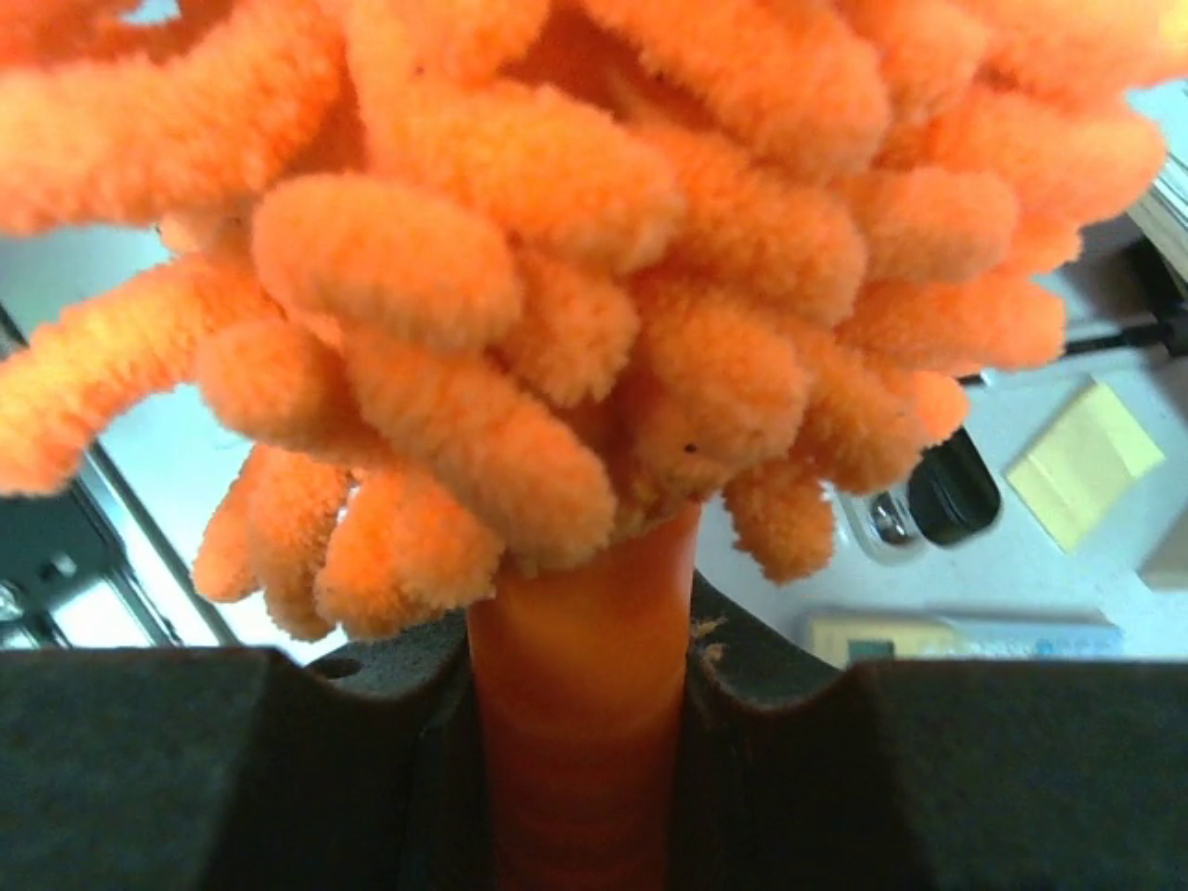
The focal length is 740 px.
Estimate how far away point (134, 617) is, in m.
0.267
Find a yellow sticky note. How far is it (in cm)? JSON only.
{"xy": [1096, 453], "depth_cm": 37.0}
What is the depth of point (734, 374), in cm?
5.4
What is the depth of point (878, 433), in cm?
6.0
